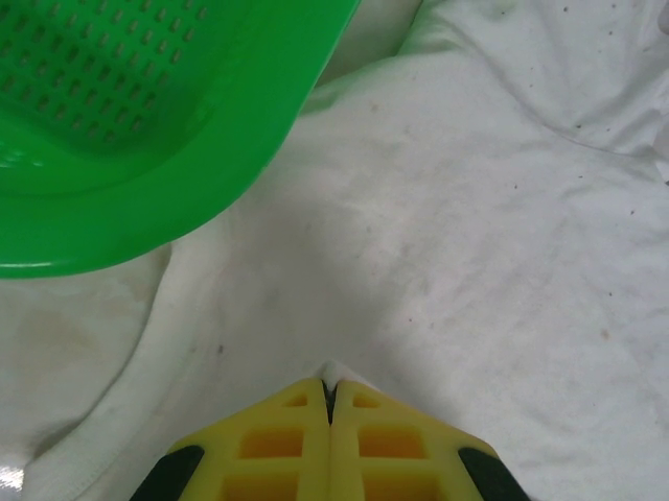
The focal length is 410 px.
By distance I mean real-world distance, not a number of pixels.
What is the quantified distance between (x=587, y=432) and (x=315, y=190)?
246 mm

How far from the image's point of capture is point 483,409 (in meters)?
0.244

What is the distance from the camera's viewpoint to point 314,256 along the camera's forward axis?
208mm

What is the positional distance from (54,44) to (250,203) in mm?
100

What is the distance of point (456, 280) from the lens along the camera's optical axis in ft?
0.772

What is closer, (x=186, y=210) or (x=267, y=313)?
(x=186, y=210)

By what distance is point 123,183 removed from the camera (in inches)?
3.85

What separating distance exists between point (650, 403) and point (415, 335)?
0.205m

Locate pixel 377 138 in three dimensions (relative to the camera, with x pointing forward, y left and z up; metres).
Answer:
(0.217, -0.027, 0.061)

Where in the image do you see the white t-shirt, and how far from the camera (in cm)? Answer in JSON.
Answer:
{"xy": [451, 240], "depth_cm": 23.4}

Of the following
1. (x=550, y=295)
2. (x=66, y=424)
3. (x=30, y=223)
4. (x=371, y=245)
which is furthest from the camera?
(x=550, y=295)

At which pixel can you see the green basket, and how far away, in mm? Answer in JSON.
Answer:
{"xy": [124, 219], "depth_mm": 94}

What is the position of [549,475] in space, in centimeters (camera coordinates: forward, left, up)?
(26.3, -14.3, -14.3)

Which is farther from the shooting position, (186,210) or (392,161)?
(392,161)

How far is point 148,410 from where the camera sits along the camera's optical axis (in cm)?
18.4

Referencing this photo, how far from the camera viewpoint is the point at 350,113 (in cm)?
21.2

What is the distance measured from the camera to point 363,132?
0.703 feet

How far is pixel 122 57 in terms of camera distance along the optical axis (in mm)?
172

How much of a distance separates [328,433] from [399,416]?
14 millimetres
